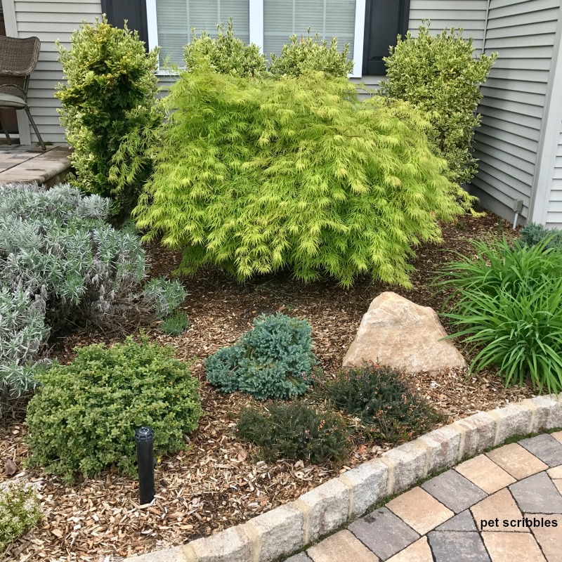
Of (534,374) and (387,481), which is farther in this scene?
(534,374)

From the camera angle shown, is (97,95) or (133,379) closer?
(133,379)

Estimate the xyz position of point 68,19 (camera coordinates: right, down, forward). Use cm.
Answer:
(-242, -298, 620)

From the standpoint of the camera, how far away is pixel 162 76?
250 inches

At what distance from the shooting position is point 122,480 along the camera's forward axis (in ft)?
8.02

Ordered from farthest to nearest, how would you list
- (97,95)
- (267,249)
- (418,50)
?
(418,50) → (97,95) → (267,249)

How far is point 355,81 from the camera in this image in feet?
21.1

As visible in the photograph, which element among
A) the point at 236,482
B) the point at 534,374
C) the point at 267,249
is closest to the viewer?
the point at 236,482

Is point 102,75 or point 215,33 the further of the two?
point 215,33

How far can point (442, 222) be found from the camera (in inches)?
232

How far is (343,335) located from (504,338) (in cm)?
102

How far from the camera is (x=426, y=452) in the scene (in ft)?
8.70

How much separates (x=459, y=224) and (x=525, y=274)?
2.26 metres

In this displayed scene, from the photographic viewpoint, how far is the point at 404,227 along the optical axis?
390cm

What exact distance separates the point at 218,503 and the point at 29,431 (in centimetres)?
109

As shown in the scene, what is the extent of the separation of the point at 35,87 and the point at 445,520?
21.2ft

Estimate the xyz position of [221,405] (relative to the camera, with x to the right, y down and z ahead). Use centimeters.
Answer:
(-32, 68, 298)

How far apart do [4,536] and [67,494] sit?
0.35 meters

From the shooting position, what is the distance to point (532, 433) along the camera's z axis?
10.1 ft

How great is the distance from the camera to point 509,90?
5.96 meters

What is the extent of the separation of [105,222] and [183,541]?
9.15 ft

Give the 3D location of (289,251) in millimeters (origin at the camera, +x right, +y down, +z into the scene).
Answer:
(63, -210, 3914)

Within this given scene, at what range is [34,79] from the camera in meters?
6.48
